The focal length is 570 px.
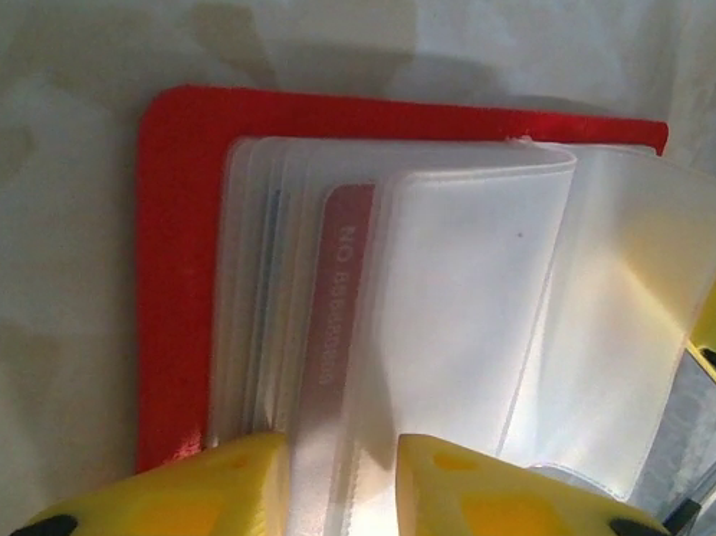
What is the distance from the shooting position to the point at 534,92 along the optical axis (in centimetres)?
12.0

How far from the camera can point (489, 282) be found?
9.8cm

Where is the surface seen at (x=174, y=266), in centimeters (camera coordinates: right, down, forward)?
(-2.4, 0.0, 7.2)

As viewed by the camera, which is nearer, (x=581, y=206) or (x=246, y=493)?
(x=246, y=493)

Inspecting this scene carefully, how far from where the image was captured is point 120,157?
0.221 feet

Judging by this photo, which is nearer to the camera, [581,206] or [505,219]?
[505,219]

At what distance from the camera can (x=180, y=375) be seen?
0.076 metres

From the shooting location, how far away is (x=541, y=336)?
0.474ft

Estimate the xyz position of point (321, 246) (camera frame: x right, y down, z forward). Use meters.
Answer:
(-0.005, -0.003, 0.074)

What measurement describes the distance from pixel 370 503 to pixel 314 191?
5.5cm

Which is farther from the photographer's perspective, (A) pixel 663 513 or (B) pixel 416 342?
(A) pixel 663 513

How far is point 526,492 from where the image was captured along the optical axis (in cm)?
7.2

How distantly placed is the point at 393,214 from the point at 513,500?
0.129 feet

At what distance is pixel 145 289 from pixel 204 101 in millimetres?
25

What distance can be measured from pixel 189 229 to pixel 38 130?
0.067ft

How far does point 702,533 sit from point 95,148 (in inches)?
25.84

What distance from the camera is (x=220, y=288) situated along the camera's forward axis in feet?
0.245

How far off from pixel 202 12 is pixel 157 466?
0.205ft

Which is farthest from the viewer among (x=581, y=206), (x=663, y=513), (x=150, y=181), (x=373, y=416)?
(x=663, y=513)

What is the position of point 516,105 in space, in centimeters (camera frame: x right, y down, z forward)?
(3.3, -3.4, 11.7)

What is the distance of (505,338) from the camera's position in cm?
11.0

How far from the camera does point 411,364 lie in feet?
0.299

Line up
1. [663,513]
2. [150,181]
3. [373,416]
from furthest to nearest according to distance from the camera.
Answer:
1. [663,513]
2. [373,416]
3. [150,181]
